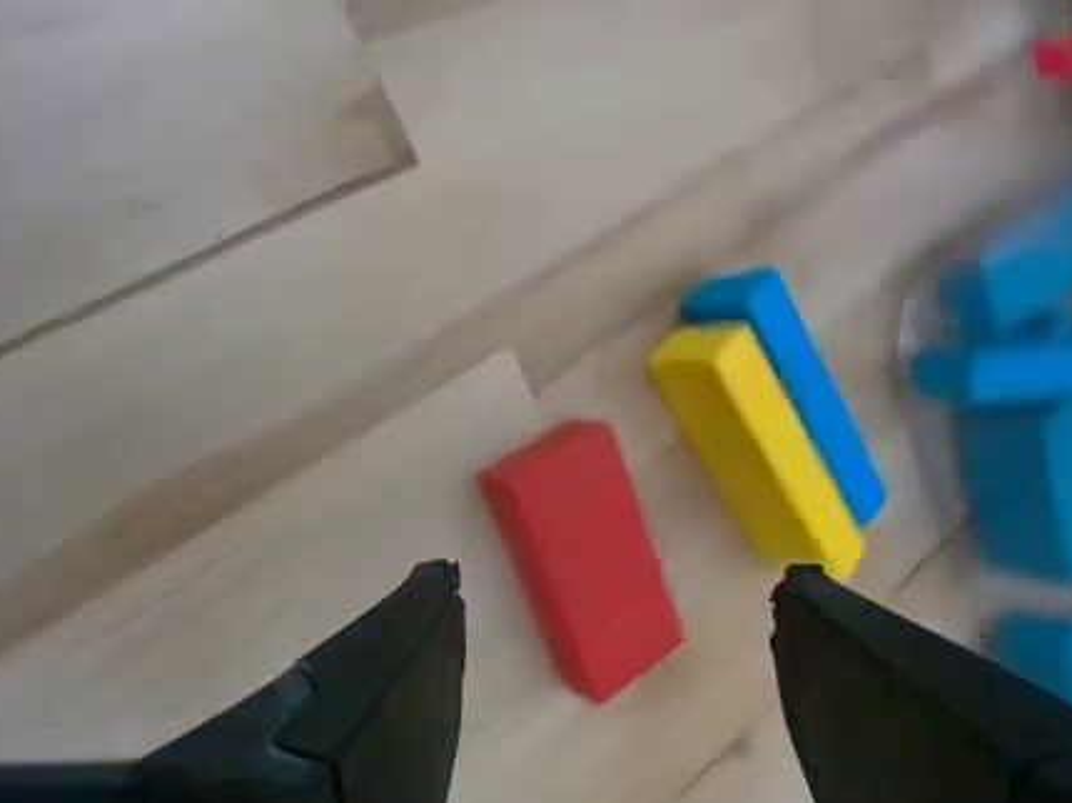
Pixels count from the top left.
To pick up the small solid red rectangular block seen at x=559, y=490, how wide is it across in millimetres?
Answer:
31 mm
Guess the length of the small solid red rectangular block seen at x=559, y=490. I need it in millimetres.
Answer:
62 mm
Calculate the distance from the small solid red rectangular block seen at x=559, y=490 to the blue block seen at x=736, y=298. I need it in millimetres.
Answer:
65 mm
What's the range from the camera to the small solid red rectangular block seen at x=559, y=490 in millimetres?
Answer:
181 mm
